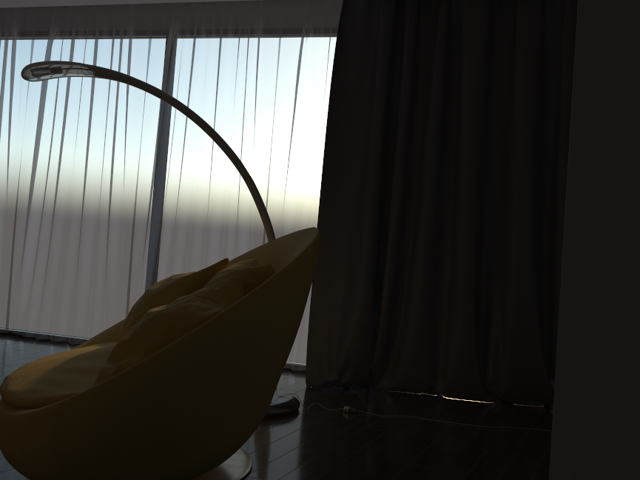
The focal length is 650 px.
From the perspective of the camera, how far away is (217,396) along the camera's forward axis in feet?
7.03

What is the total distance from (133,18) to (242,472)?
12.7 ft

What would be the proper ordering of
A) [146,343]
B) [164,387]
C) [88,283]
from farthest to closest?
1. [88,283]
2. [146,343]
3. [164,387]

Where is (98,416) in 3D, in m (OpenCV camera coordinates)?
(-0.63, 0.51, 2.00)

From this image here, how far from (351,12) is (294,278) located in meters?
2.60

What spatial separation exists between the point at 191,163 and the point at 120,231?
80 centimetres

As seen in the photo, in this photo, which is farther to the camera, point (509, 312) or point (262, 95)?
point (262, 95)

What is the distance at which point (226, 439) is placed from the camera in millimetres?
2264

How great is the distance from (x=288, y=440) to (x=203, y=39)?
127 inches

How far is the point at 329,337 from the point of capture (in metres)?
4.24

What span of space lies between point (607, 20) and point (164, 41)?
16.3 feet

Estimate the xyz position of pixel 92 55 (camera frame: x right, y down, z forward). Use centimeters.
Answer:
(-180, -148, 546)

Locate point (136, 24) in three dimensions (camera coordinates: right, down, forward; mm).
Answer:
(-1419, -1693, 5292)

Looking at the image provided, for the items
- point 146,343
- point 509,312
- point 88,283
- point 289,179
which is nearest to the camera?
point 146,343

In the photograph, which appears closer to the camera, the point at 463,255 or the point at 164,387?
the point at 164,387

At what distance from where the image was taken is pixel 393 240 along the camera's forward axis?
4.11m

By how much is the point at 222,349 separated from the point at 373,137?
2.35m

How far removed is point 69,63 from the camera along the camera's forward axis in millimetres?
3512

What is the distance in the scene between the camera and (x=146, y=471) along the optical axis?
2.14 meters

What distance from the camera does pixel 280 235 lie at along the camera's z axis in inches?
187

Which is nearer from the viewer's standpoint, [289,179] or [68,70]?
[68,70]

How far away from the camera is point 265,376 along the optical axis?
2.31m

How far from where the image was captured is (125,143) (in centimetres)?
526
